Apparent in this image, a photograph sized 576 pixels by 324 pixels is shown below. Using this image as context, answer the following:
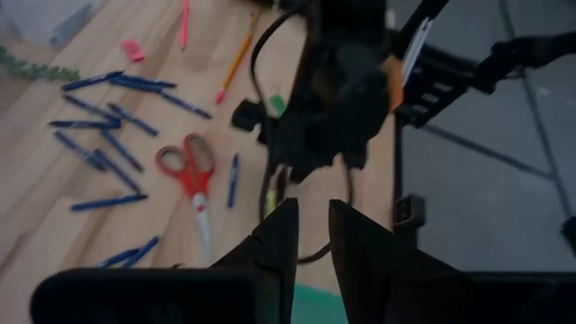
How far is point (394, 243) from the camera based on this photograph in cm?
7.1

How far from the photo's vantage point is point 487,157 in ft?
6.712

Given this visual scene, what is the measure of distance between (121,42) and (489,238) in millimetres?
2025

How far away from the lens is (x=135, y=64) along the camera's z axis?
484mm

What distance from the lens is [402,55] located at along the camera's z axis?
2.204ft

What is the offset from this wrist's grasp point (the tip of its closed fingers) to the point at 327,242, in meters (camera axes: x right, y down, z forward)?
(0.047, 0.100, 0.338)

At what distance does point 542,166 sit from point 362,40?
2.637 metres

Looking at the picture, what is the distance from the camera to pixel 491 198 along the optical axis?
1876 mm

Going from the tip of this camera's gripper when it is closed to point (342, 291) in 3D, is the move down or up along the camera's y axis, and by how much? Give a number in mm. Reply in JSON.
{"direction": "down", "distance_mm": 20}

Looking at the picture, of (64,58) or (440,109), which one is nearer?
(64,58)

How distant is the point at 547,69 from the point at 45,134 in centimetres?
396.9

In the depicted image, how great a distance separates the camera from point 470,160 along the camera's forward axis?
1978mm

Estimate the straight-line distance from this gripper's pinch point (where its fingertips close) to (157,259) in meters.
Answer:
0.328

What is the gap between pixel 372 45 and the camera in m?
0.288

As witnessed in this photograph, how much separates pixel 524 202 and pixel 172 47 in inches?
91.92

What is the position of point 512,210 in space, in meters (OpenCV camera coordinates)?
(1.456, 0.298, 1.886)

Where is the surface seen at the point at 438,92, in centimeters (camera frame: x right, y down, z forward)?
(38.7, -18.8, 75.2)

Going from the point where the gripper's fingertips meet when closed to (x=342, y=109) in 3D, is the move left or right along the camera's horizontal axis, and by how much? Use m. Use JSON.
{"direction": "right", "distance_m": 0.037}

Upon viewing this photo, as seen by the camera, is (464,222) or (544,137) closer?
(464,222)

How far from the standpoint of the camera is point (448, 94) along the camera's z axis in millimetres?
751

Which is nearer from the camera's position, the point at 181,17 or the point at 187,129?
the point at 187,129

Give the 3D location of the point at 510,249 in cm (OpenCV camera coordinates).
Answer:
(132.3, 51.0, 172.7)

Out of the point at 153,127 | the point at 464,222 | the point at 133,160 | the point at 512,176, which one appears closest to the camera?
the point at 133,160

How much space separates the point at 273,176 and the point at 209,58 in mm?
256

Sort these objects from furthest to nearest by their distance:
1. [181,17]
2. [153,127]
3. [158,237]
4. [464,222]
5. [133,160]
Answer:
[464,222] → [181,17] → [153,127] → [133,160] → [158,237]

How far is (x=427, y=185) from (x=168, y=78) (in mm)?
1673

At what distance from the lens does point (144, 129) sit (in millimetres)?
435
